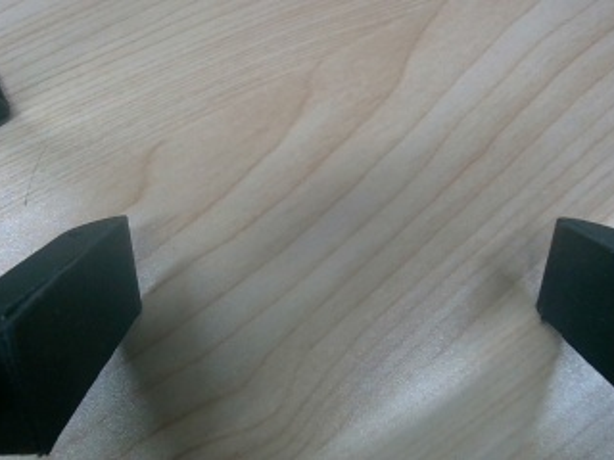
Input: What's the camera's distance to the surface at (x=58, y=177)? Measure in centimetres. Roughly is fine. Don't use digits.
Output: Twelve centimetres.
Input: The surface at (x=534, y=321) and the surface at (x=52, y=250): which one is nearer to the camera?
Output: The surface at (x=52, y=250).
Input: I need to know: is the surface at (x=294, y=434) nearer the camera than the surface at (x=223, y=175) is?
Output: Yes.
